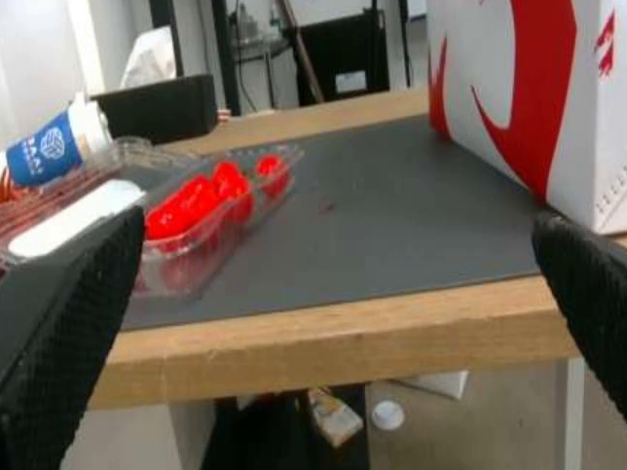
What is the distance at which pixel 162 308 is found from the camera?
0.934 feet

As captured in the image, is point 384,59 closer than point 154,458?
No

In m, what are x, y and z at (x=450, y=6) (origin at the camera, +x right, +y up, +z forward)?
(0.112, 0.141, 0.384)

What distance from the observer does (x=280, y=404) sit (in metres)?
1.405

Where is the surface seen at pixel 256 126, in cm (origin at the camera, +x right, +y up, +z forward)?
(-9.4, 13.5, 77.7)

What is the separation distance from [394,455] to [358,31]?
1.886m

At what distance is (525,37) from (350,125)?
36.5 centimetres

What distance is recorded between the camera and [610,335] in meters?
0.094

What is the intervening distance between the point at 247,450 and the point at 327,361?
1.131 metres

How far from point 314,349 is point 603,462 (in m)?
1.210

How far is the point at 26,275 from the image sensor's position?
0.284ft

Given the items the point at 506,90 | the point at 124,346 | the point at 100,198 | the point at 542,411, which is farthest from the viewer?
the point at 542,411

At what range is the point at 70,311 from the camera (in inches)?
3.29

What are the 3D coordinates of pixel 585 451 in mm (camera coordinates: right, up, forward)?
(664, -396, 1197)

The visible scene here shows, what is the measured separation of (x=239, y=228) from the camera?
0.338 metres

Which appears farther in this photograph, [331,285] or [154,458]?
[154,458]

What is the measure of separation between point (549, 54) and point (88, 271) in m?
0.268

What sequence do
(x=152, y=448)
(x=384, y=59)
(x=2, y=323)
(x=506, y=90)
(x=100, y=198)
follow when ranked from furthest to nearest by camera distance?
(x=384, y=59)
(x=152, y=448)
(x=100, y=198)
(x=506, y=90)
(x=2, y=323)

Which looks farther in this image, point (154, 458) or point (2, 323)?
point (154, 458)

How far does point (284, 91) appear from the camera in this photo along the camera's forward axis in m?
2.530

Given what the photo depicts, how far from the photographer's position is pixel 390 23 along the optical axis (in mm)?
2630

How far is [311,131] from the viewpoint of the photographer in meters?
0.656

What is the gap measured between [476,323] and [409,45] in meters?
2.611
